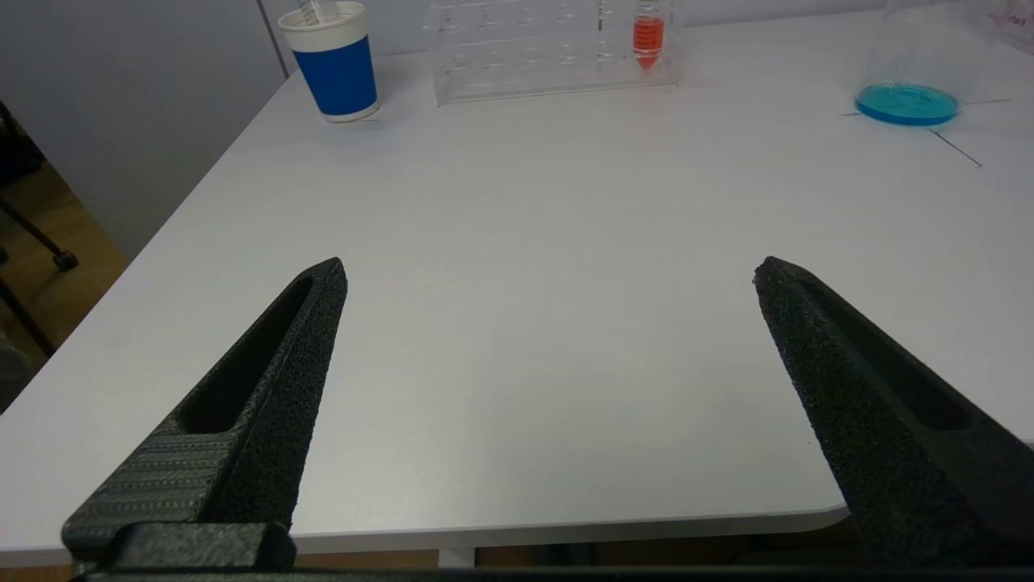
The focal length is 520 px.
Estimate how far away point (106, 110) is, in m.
0.75
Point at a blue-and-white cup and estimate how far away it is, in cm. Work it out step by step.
Position in the image: (328, 41)
Endpoints: (300, 67), (371, 56)
Size in pixels = sqrt((371 - 300)**2 + (67 - 56)**2) = 72 px
Actual size ~ 6.5 cm
Depth = focal length * actual size / size in pixels = 520 * 6.5 / 72 = 46.9 cm
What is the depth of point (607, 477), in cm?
21.7
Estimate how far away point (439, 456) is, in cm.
23.2
